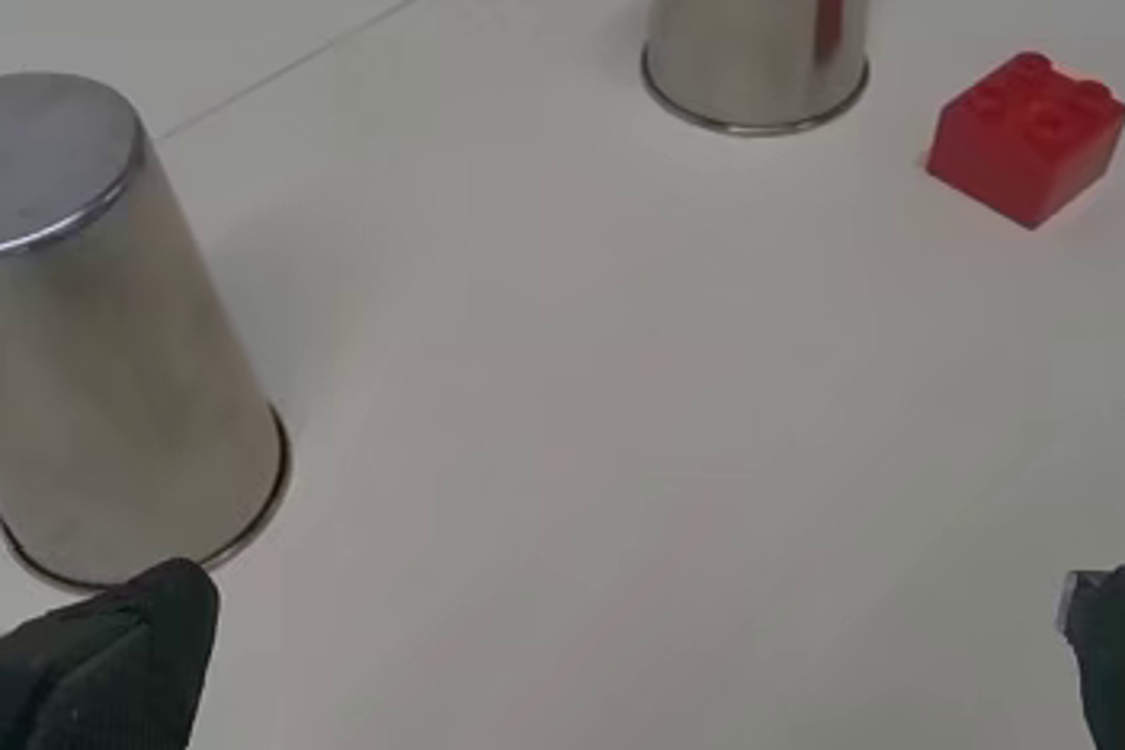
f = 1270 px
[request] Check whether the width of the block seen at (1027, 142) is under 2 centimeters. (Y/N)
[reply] N.
